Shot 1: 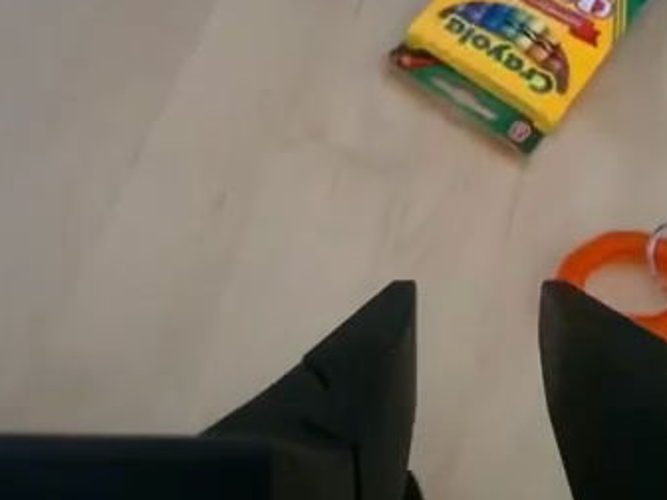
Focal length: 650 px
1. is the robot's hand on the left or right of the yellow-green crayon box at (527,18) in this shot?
left
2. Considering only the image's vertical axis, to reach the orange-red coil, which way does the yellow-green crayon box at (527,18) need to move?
down
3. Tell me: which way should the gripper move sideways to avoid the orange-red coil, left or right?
left
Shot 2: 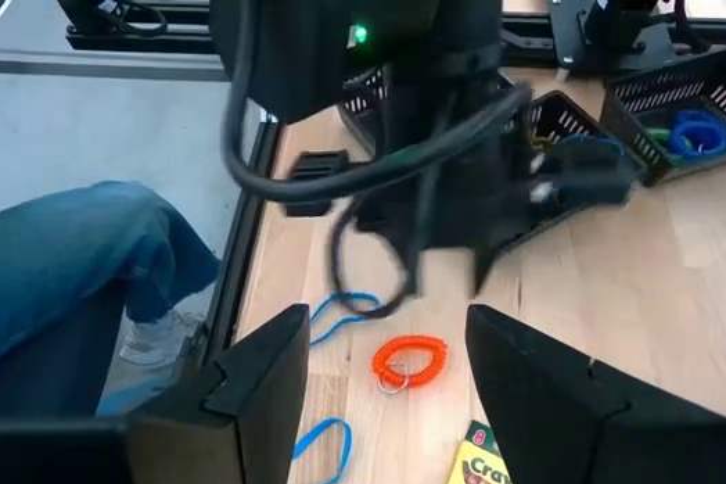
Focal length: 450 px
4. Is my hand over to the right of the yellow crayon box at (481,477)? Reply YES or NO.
NO
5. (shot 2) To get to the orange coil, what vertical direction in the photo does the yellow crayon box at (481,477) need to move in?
up
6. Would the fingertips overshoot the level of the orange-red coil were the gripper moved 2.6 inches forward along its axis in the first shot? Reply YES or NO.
NO
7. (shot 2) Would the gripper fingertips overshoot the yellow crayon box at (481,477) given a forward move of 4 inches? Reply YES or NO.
NO
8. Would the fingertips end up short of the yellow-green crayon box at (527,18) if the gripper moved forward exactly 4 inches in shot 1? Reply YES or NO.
YES
